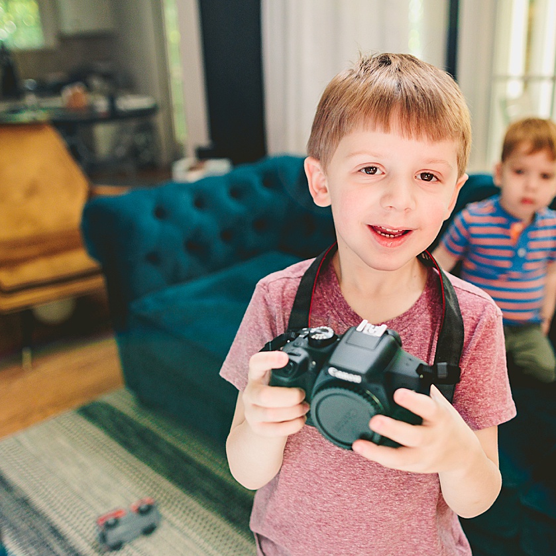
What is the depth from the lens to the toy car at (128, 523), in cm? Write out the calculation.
Edges: (98, 539), (159, 512)
True span parallel to the image plane: about 15.5 cm
Span in the image = sqrt((159 - 98)^2 + (539 - 512)^2) = 67 px
Focal length: about 600 px
Distance = focal length * true span / span in the image = 600 * 15.5 / 67 = 138.8 cm
